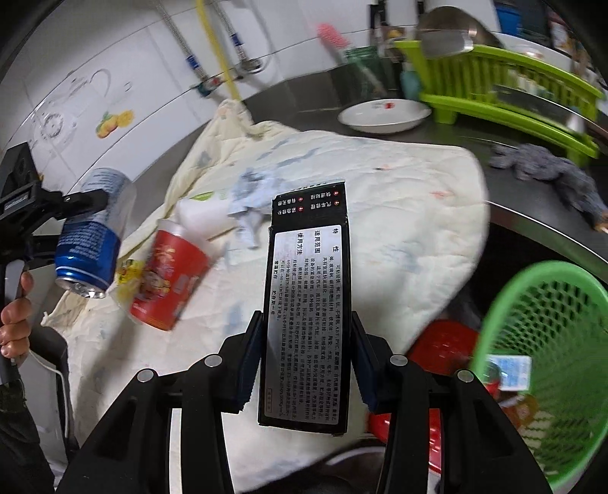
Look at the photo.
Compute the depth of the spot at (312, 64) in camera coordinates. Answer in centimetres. 49.5 centimetres or so.
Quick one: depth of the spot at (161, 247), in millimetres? 225 millimetres.
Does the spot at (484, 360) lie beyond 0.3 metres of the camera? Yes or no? No
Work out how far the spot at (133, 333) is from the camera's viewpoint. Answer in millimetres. That's 264 millimetres.
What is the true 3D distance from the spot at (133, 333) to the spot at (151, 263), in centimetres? Close to 13.8 centimetres.
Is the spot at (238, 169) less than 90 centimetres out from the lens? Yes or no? Yes
